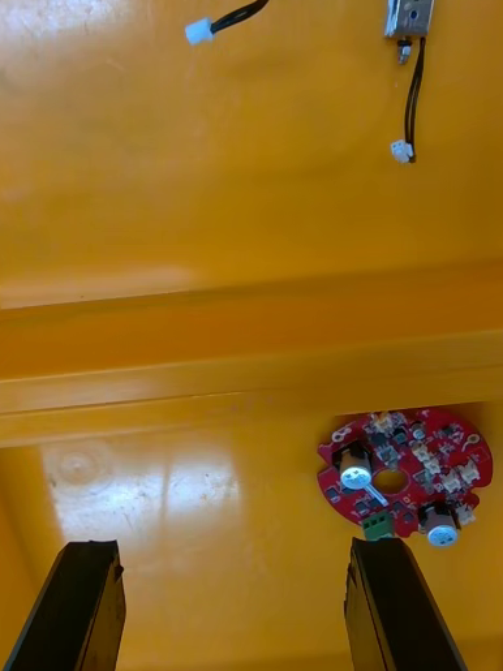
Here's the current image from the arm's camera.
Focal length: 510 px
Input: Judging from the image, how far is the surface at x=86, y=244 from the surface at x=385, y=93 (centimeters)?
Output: 14.8 centimeters
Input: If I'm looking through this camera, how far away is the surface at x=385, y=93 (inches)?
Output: 8.4 inches
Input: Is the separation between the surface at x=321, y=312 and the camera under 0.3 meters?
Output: yes
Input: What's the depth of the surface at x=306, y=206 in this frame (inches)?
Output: 9.1 inches
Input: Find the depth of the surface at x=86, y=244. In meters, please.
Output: 0.234 meters
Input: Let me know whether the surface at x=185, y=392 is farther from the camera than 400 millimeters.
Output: no
